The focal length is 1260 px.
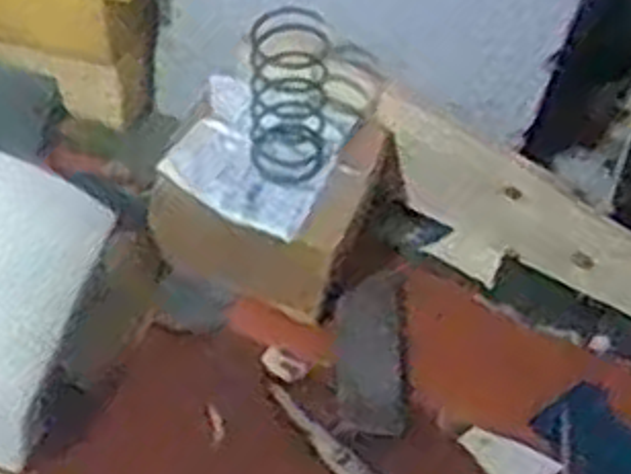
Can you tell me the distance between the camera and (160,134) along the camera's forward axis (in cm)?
111.4

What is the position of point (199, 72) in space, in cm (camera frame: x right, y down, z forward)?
(-9.9, -13.9, 107.4)

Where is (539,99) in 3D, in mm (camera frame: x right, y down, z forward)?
(178, -109, 1029)

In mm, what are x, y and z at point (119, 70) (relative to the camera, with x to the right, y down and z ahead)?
(-166, -141, 1062)

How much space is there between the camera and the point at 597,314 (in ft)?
3.472

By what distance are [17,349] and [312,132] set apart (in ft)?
0.971

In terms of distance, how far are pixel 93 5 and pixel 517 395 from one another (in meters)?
0.463

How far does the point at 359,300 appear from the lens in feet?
3.395

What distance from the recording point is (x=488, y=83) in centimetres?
102.2

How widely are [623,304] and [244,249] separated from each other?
313 millimetres

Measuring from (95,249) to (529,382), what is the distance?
377 millimetres

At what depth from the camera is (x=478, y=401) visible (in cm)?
102.3

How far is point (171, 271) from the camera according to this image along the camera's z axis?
3.334 ft

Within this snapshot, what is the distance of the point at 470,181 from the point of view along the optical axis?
1034 millimetres

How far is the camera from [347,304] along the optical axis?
103.1 cm

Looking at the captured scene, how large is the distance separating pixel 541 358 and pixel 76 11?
470mm

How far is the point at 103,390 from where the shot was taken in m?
0.944

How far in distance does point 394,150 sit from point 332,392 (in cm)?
20.4
